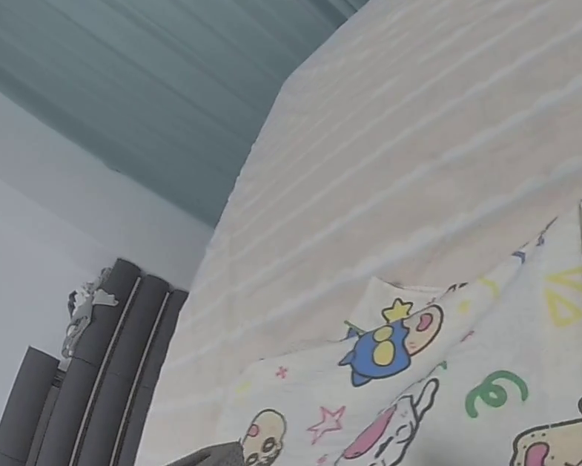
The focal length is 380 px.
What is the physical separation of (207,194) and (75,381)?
4.076 ft

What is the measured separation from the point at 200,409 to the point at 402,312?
0.328 meters

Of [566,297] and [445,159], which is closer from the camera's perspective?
[566,297]

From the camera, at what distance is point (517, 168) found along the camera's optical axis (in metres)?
0.218

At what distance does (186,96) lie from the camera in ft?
6.307

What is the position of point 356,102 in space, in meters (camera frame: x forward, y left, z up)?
(0.574, -0.093, 0.201)

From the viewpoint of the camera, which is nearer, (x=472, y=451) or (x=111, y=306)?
(x=472, y=451)

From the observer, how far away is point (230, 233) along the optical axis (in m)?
0.764

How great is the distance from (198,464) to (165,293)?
7.413 feet

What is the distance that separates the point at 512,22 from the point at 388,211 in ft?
0.816

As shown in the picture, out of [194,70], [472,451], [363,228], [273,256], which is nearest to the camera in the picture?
[472,451]

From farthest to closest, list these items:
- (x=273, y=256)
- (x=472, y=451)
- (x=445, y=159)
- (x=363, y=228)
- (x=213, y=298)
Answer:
(x=213, y=298) → (x=273, y=256) → (x=363, y=228) → (x=445, y=159) → (x=472, y=451)

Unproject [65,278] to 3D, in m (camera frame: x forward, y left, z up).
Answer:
(2.252, 1.359, -0.245)

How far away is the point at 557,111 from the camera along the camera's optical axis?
0.212m

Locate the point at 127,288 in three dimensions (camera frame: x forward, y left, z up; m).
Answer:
(2.117, 0.899, -0.284)

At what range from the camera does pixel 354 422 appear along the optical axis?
0.169 m

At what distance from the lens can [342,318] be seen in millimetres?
294

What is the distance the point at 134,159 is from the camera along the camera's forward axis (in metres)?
2.270

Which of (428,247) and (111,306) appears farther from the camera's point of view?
(111,306)

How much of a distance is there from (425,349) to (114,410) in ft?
6.645

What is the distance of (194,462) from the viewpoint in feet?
0.268

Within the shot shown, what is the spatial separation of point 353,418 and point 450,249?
12.6 centimetres

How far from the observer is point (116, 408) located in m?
1.787
